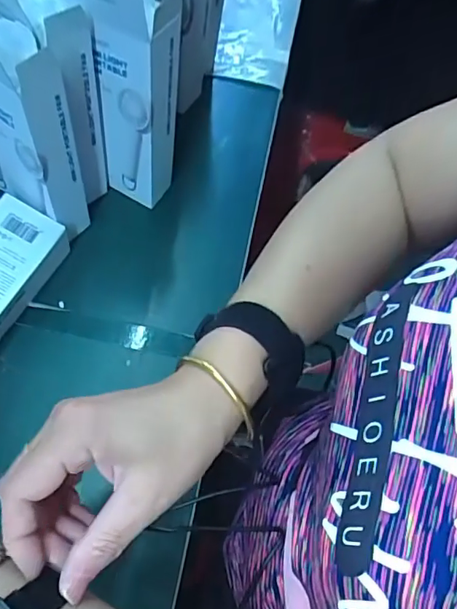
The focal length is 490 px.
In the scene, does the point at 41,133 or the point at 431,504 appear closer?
the point at 431,504

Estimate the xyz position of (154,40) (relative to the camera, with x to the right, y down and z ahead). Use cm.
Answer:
(-5.7, -17.3, 39.5)

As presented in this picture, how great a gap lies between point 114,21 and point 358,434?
32.5cm

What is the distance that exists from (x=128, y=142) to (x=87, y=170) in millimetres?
47

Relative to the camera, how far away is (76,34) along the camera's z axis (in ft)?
1.278

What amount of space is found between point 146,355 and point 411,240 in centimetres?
22.5

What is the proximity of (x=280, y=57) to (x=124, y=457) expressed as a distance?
1.804 ft

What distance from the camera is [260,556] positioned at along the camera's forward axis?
34.6 cm

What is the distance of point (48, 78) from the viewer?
373mm

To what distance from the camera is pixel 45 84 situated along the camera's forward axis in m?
0.372

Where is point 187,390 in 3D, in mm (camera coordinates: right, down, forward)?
(-23, 48, 257)

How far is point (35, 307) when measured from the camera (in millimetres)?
456

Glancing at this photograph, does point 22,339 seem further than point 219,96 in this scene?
No

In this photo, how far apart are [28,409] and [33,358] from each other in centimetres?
4.8

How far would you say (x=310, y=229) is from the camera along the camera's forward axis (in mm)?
351

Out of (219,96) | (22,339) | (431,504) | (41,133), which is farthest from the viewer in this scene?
(219,96)

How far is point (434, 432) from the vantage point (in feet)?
0.633

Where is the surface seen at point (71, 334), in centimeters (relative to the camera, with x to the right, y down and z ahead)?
(-14.7, 3.1, 44.4)

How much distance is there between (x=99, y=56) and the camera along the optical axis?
16.49 inches

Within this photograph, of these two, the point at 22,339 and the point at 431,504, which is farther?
the point at 22,339

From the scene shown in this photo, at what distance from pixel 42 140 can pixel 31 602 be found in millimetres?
327

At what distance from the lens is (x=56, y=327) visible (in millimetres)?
448

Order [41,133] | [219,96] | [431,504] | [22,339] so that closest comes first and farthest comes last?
[431,504], [41,133], [22,339], [219,96]
